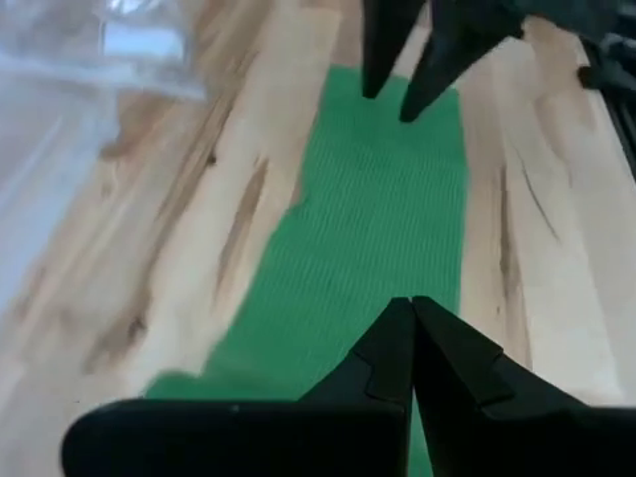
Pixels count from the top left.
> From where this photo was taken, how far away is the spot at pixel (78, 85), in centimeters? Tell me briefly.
The spot at pixel (78, 85) sits about 27.6 centimetres away.
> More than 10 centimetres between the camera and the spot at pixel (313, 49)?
yes
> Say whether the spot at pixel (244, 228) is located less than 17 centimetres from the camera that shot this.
no
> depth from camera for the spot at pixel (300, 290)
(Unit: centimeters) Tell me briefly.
Approximately 20.8 centimetres.
